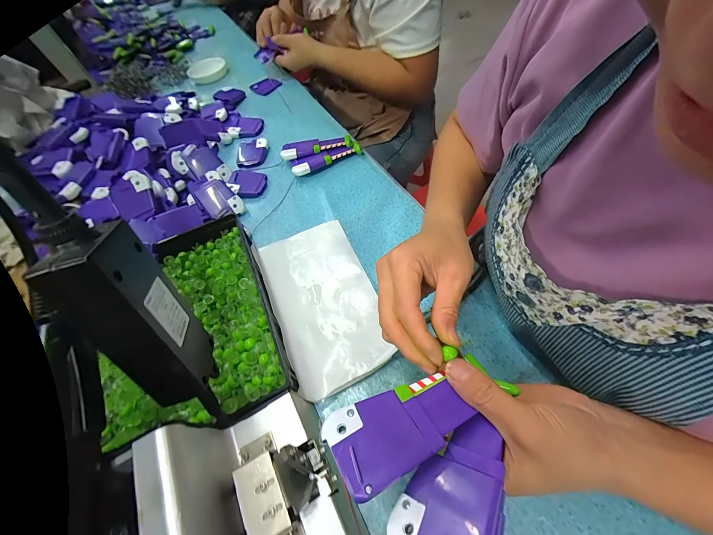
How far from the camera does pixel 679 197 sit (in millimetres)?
156

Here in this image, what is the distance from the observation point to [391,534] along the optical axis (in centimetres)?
16.7

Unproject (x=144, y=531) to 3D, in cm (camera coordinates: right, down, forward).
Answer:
(-10.6, 13.2, 14.9)

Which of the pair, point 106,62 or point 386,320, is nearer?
point 386,320

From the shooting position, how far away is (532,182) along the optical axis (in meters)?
0.224

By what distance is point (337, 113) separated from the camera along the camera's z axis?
0.817 m

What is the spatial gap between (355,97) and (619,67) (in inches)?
28.75

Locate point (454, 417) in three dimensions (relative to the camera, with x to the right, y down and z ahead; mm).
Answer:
(64, 98, 196)

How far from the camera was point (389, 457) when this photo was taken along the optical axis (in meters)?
0.179

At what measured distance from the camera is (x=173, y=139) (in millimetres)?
514

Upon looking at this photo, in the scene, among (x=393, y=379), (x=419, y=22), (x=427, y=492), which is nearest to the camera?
(x=427, y=492)

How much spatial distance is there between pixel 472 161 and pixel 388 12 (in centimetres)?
46.9

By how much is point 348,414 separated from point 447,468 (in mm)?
68

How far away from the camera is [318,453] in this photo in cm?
22.2

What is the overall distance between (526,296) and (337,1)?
0.763 meters

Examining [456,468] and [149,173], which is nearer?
[456,468]

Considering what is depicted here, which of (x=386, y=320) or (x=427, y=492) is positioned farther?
(x=386, y=320)

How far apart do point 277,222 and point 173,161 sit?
0.214 m

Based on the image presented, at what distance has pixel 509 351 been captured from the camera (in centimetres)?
31.0

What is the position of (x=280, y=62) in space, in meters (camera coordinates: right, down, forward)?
(-0.176, -0.476, 0.694)

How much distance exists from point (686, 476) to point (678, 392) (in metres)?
0.049

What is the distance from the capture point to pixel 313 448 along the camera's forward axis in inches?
8.88

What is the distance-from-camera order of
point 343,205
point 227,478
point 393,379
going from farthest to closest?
point 343,205
point 393,379
point 227,478
